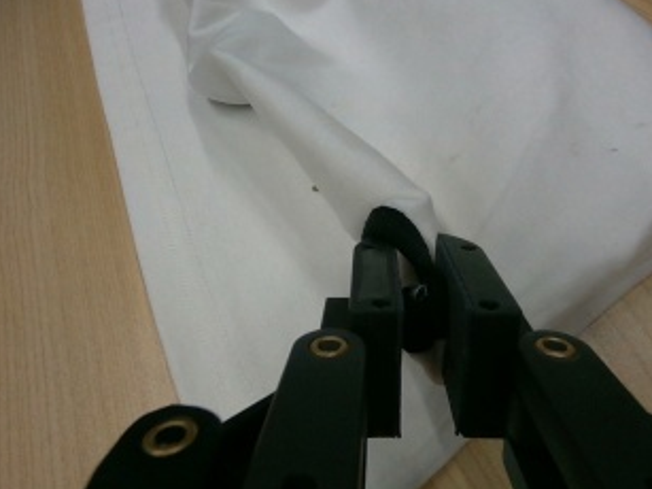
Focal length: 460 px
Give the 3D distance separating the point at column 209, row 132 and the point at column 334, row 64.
Around 5.8 cm.
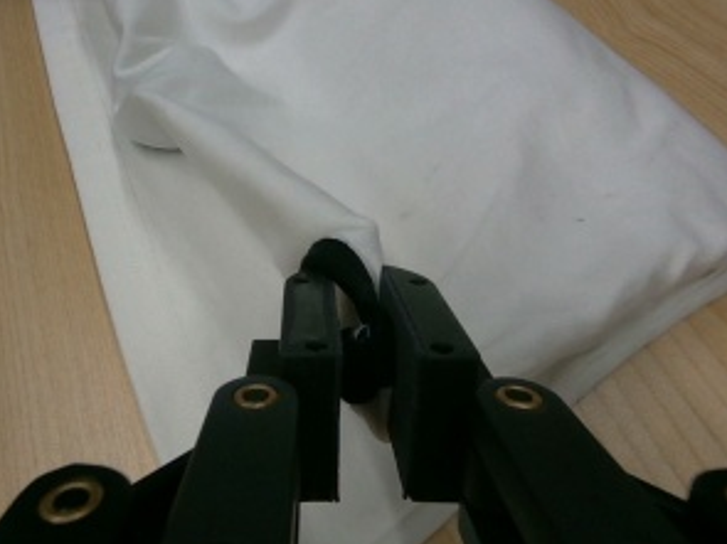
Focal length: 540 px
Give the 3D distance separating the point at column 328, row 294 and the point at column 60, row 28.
Around 23.9 cm.
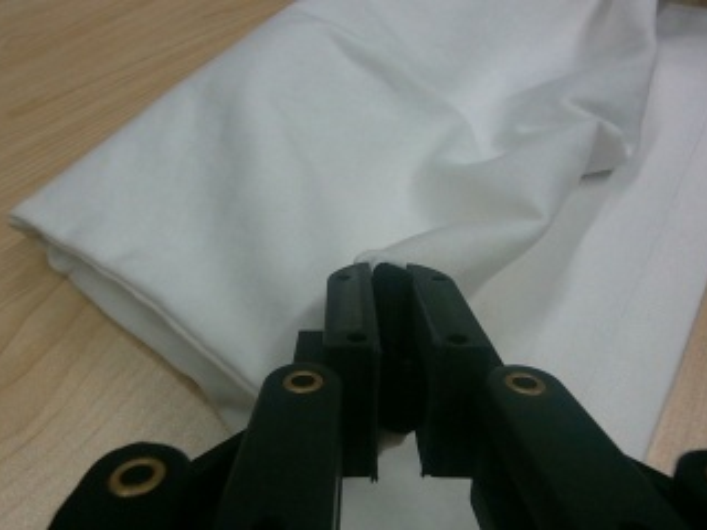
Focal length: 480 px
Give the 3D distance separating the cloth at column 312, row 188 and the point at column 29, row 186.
Around 11.8 cm.
